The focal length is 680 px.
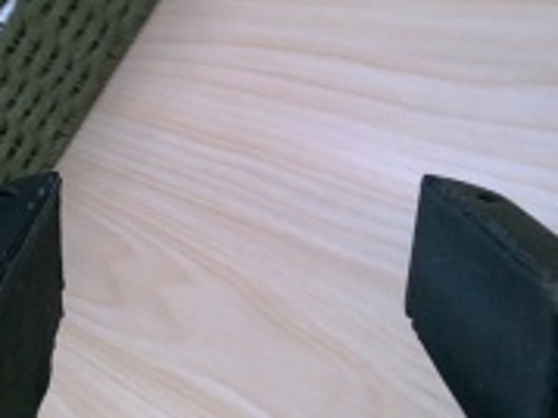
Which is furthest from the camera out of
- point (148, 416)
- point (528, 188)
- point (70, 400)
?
point (70, 400)

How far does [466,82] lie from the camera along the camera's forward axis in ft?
0.830

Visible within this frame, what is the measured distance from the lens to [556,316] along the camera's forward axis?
0.075m

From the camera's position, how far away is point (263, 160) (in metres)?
0.284

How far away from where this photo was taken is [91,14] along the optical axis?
34.4cm

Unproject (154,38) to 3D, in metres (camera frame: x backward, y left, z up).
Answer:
(-0.361, 0.068, 0.093)

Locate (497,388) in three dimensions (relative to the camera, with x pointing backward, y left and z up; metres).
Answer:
(-0.087, -0.025, -0.021)

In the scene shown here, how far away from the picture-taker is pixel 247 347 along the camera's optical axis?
25.0cm

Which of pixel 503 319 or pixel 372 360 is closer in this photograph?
pixel 503 319

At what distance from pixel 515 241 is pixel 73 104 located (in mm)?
305

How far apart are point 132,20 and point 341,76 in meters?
0.141

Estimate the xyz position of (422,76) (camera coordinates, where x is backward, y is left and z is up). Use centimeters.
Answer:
(-26.4, -5.3, 5.0)

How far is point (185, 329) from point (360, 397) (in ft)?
0.253

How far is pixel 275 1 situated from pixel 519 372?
27.0 centimetres

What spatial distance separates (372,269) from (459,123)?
0.060 metres

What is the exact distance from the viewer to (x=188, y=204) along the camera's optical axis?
295mm

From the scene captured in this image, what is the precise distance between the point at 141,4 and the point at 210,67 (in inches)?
2.82

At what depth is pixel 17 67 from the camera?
0.322m

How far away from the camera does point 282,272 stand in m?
0.257

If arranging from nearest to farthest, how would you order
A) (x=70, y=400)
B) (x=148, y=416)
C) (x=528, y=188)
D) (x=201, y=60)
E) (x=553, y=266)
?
(x=553, y=266), (x=528, y=188), (x=148, y=416), (x=70, y=400), (x=201, y=60)

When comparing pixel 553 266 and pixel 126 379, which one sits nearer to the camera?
pixel 553 266

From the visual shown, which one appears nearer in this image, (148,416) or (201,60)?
(148,416)

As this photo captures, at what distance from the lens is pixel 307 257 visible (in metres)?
0.254
